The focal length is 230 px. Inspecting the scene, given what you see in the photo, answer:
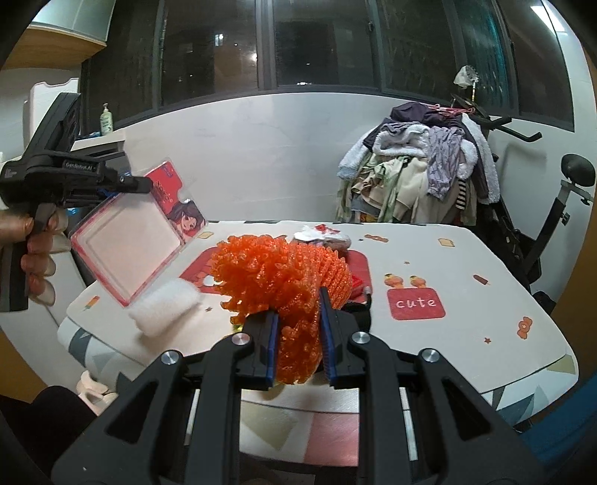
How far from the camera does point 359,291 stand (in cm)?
36.2

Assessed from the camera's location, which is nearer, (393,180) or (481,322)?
(481,322)

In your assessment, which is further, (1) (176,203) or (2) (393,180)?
(2) (393,180)

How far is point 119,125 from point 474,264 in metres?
1.881

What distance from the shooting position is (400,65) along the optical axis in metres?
1.172

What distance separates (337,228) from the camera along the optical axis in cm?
60.9

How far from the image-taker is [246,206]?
1302mm

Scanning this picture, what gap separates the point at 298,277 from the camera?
9.9 centimetres

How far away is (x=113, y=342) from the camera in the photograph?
25.7 cm

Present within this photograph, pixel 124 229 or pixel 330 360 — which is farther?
pixel 124 229

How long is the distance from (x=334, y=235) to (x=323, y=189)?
3.000ft

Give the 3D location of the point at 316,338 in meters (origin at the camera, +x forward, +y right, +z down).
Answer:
(0.097, 0.008, 0.045)

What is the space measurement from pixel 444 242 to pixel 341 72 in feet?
4.177

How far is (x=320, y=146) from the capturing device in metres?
1.195

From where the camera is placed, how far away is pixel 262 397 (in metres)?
0.211

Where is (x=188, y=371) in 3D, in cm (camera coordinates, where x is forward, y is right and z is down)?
(6.5, -3.9, 4.7)

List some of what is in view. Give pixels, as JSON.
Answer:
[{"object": "orange foam net", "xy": [284, 276]}]

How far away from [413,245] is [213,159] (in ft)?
3.617
